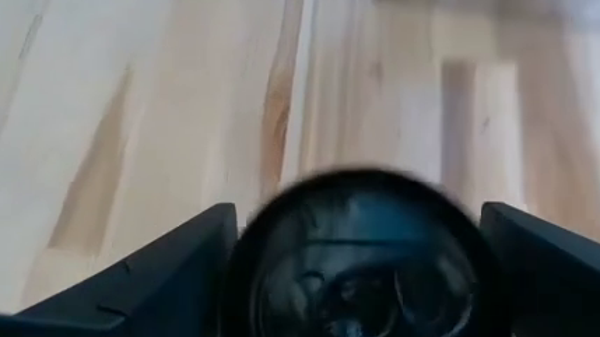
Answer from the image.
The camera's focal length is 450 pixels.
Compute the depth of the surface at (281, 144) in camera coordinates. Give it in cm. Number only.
26.3
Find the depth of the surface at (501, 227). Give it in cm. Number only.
9.5
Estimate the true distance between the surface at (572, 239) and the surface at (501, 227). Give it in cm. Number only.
1.5
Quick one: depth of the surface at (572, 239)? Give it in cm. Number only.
8.1
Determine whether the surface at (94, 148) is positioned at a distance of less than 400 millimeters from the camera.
yep
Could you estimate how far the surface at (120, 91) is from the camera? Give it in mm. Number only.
286
